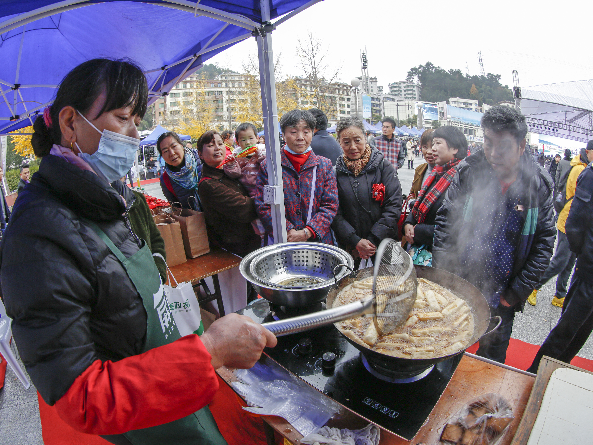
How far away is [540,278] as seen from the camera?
2.08 meters

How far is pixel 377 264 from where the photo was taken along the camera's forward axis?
117 cm

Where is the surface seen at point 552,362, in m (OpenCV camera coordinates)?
(1.14, 0.62, 1.39)

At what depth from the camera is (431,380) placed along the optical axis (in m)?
1.29

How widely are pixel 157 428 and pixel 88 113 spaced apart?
1302 mm

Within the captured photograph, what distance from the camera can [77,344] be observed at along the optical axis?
87 centimetres

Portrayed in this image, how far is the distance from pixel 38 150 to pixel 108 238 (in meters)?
0.47

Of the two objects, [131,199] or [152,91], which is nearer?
[131,199]

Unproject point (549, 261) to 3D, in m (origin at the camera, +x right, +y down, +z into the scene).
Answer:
(1.69, 0.26, 2.09)

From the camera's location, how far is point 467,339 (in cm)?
134

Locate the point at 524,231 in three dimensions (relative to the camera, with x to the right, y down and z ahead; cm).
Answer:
(148, 6, 204)

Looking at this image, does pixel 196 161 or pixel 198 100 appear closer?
pixel 196 161

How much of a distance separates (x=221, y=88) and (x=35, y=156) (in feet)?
135

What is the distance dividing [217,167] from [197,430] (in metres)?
2.50

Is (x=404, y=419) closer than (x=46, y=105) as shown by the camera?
Yes

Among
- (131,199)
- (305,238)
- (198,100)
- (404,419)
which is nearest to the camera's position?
(404,419)

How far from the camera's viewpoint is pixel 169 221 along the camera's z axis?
3181 millimetres

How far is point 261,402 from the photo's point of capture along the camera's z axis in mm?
1341

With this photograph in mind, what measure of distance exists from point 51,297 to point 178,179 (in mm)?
2908

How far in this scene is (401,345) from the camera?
1291 mm

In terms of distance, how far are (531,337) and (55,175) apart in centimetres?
435

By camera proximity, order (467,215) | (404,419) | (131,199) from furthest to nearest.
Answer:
(467,215) > (131,199) > (404,419)

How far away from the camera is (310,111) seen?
12.1 ft
